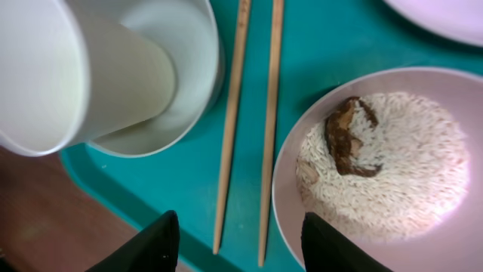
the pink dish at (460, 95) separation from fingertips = 11.5 cm
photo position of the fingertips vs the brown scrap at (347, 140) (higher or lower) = lower
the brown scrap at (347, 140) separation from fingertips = 7.4 cm
